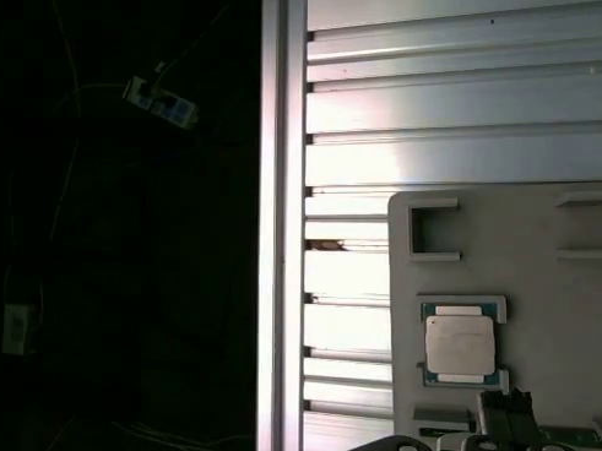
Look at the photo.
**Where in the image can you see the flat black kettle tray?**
I can't spot any flat black kettle tray.

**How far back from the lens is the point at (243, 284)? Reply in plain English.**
133.6 cm or so.

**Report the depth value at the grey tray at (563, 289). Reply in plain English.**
29.6 cm, roughly.

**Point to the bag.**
I'd need a view that shows the bag, and this one doesn't.

